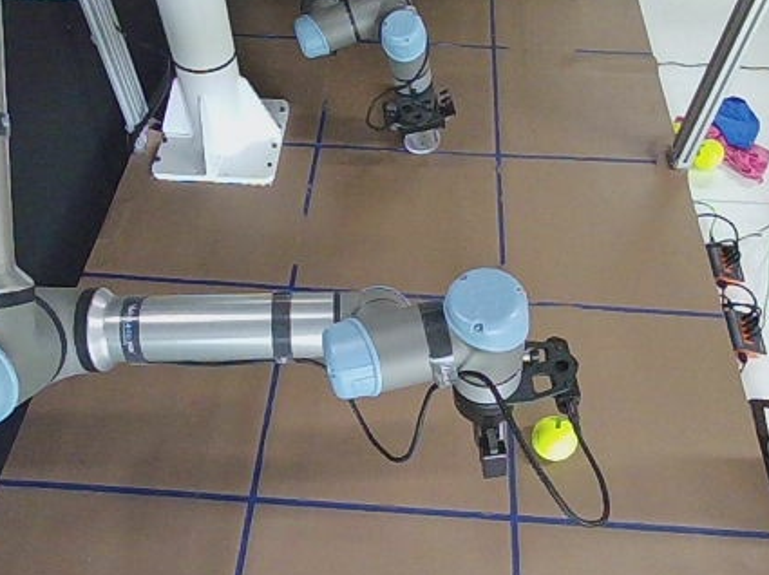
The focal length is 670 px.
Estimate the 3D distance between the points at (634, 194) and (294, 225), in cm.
71.0
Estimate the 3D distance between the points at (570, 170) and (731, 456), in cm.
67.2
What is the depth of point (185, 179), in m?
1.405
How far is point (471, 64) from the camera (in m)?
1.652
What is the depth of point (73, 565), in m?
0.965
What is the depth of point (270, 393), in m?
1.124
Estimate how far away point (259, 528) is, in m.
0.997
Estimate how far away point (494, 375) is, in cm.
65.0
